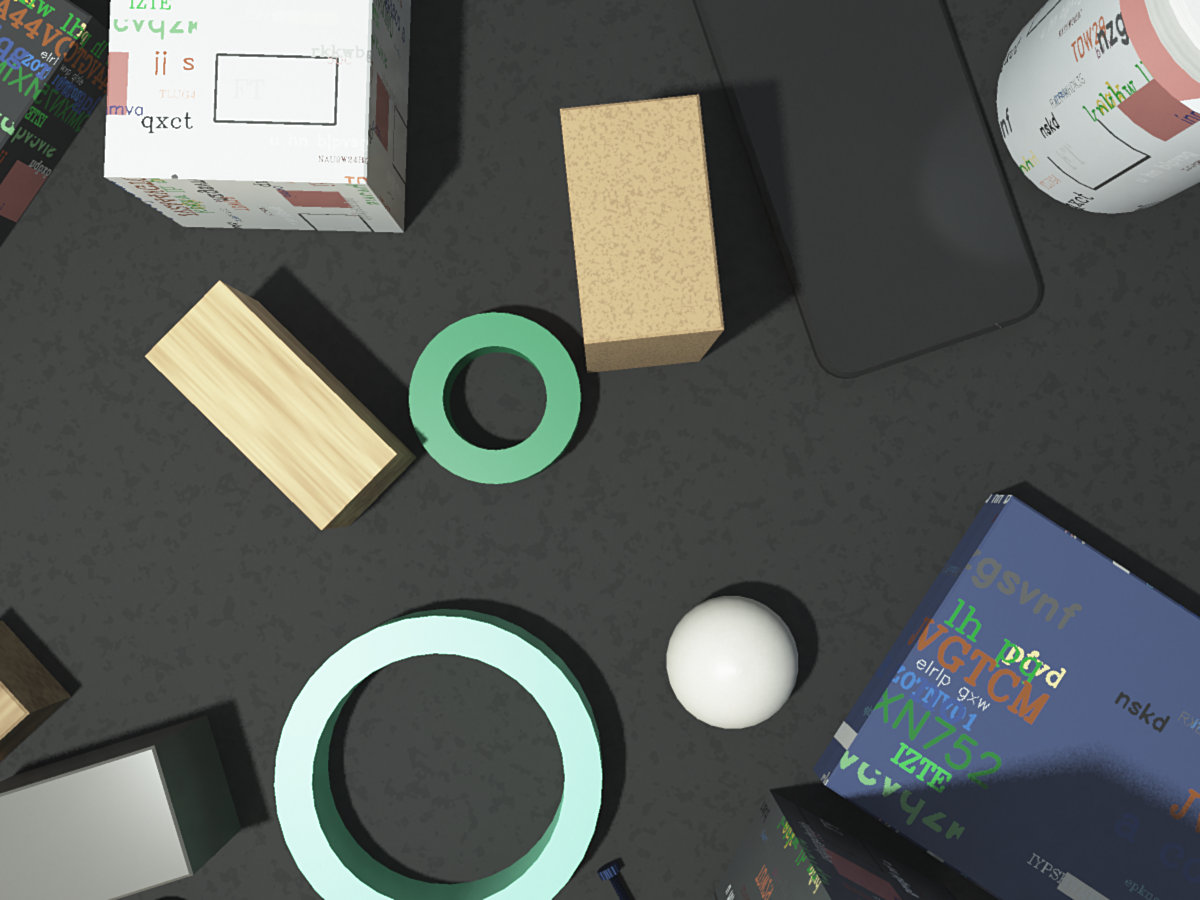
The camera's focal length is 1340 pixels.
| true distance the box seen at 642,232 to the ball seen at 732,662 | 13 centimeters |
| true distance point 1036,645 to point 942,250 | 13 centimeters |
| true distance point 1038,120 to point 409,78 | 20 centimeters |
